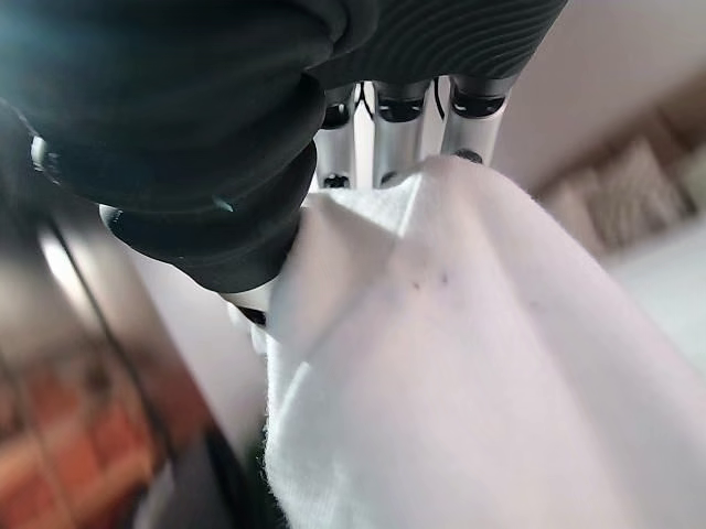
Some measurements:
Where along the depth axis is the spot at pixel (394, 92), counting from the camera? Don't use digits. Four inches.
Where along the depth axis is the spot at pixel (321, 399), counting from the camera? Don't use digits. Three inches.
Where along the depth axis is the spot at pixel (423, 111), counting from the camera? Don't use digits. Five inches.
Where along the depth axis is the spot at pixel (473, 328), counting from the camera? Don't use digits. Three inches.
